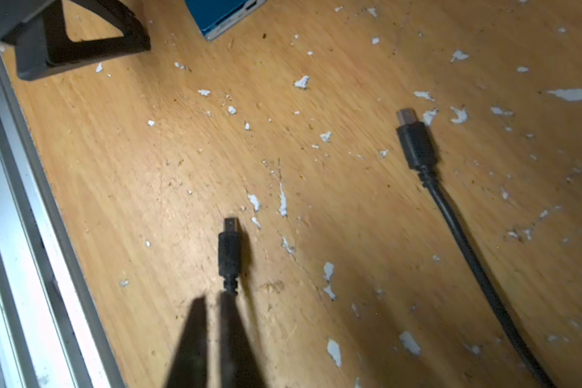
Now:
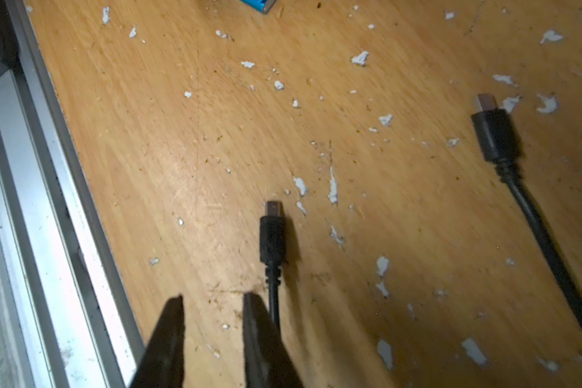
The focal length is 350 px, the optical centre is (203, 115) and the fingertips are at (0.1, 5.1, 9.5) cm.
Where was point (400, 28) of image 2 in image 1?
[334, 54]
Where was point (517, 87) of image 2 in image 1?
[434, 101]
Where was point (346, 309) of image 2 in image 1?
[298, 313]
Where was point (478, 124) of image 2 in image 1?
[401, 136]
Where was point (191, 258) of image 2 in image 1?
[159, 277]
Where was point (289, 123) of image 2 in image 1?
[242, 144]
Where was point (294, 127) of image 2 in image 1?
[246, 147]
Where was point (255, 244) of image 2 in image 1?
[215, 259]
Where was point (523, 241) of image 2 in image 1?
[445, 238]
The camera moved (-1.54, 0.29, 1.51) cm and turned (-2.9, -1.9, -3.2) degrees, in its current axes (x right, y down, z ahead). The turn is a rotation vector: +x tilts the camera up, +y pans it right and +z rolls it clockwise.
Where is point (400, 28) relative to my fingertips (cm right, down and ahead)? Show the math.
Match in image 1: (334, 54)
Lens distortion: small
Corrected for the turn = (334, 54) rotated by (2.9, 1.9, 3.2) degrees = (353, 43)
Shift in x = 353 − 400 = -47 px
Pixels from centre = 353 − 203 = 150 px
Depth = (focal length × move right − pixels from centre × move ahead) ÷ shift = (350 × (-1.54) − 150 × 1.51) ÷ (-47) = (-539 − 226.5) ÷ (-47) = -765.5 ÷ (-47) = 16.3 cm
Right of the camera ≈ 9.2 cm
Down from the camera ≈ -3.8 cm
Offset = (right, down, depth) − fingertips = (9.2, -3.8, 16.3) − (0.1, 5.1, 9.5) = (9.1, -8.9, 6.8) cm
Would the fingertips close on that exact spot? no
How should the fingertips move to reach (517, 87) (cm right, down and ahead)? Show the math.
Match in image 1: (434, 101)
Lens distortion: small
Corrected for the turn = (434, 101) rotated by (2.9, 1.9, 3.2) degrees = (453, 96)
Shift in x = 453 − 517 = -64 px
Pixels from centre = 453 − 203 = 250 px
Depth = (focal length × move right − pixels from centre × move ahead) ÷ shift = (350 × (-1.54) − 250 × 1.51) ÷ (-64) = (-539 − 377.5) ÷ (-64) = -916.5 ÷ (-64) = 14.3 cm
Right of the camera = (x − centre x) × depth ÷ focal length = (517 − 203) × 14.3 ÷ 350 = 12.8 cm
Down from the camera = (y − centre y) × depth ÷ focal length = (87 − 115) × 14.3 ÷ 350 = -1.1 cm
Offset = (right, down, depth) − fingertips = (12.8, -1.1, 14.3) − (0.1, 5.1, 9.5) = (12.7, -6.2, 4.8) cm
Would the fingertips close on that exact spot? no
